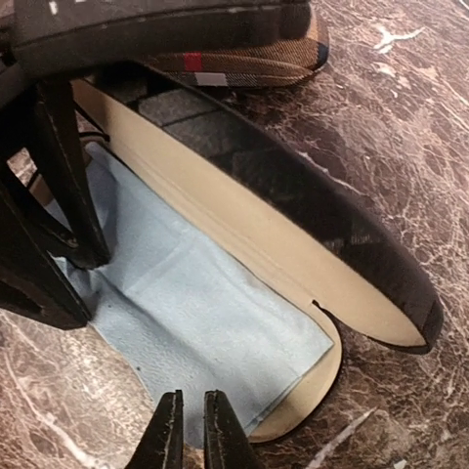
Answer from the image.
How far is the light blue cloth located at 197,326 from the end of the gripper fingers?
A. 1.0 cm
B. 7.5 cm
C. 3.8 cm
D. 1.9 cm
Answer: C
